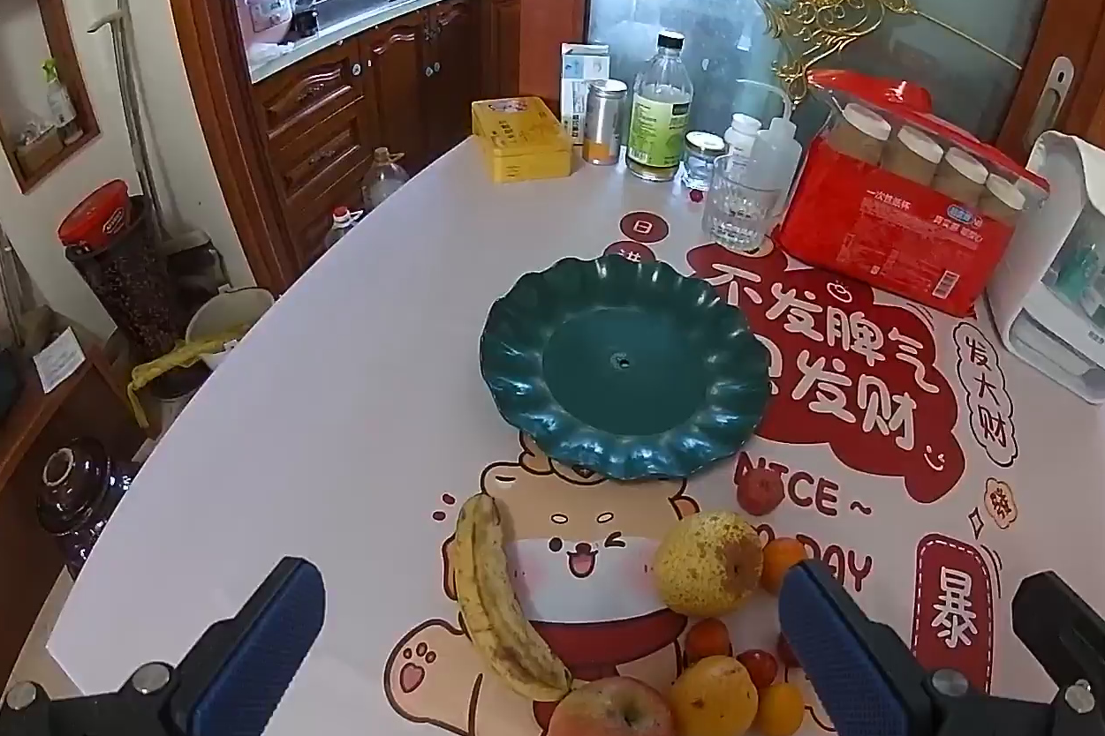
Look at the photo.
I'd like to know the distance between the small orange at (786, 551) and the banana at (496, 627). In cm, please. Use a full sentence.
The 3D distance between the small orange at (786, 551) and the banana at (496, 627) comes to 19 cm.
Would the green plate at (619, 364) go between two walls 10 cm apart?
No
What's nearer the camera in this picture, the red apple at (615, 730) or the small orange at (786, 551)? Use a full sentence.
Of the red apple at (615, 730) and the small orange at (786, 551), the camera is closer to the red apple.
